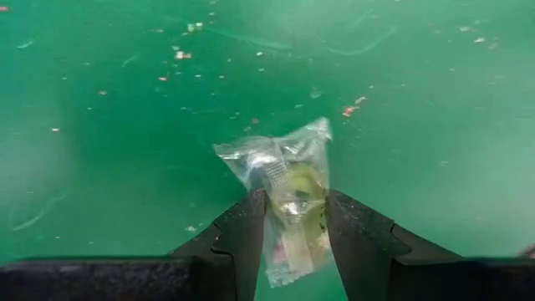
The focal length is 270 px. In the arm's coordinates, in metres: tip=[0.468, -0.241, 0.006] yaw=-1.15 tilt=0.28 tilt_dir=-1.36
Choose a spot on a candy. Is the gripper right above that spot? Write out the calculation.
Candy: at (284, 196)
Spot straight below the gripper: (294, 200)
Error right in the picture ≈ -0.005 m
Error up in the picture ≈ 0.003 m
Picture right, in the arm's axes = (cos(yaw), sin(yaw)) = (cos(-1.15), sin(-1.15)) = (0.408, -0.913)
Picture up, in the arm's axes = (-sin(yaw), cos(yaw)) = (0.913, 0.408)
Move = error right × picture right + error up × picture up = -0.005 × (0.408, -0.913) + 0.003 × (0.913, 0.408) = (0.001, 0.006) m
Target = tip + move = (0.468, -0.241) + (0.001, 0.006) = (0.469, -0.235) m
Length of the move = √(0.001² + 0.006²) = 0.006 m
Lined up (within 0.02 m)? 0.006 < 0.02, so yes
